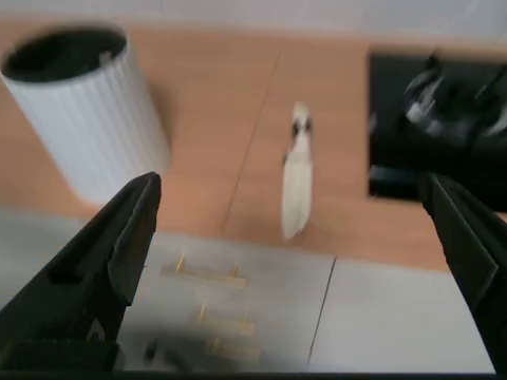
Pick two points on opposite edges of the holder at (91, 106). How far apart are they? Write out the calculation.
Actual span ≈ 13.9 cm
Edge pixels: (39, 135), (144, 79)
Apparent span = √((144 - 39)² + (135 - 79)²) = 119 px
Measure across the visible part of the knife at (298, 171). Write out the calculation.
Actual span ≈ 4.4 cm
Edge pixels: (283, 171), (313, 172)
Apparent span = √((313 - 283)² + (172 - 171)²) = 30 px
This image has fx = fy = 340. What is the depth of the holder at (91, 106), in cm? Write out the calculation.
Distance = focal length · actual span / apparent span = 340 · 13.9 / 119 = 39.7 cm
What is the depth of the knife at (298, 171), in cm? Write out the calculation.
Distance = focal length · actual span / apparent span = 340 · 4.4 / 30 = 49.9 cm
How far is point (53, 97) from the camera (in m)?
0.35
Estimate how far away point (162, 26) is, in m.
0.88
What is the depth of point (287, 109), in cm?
63.1
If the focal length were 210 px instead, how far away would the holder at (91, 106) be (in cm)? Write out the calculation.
Distance = focal length · actual span / apparent span = 210 · 13.9 / 119 = 24.5 cm
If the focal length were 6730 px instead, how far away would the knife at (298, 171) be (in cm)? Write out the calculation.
Distance = focal length · actual span / apparent span = 6730 · 4.4 / 30 = 987.1 cm
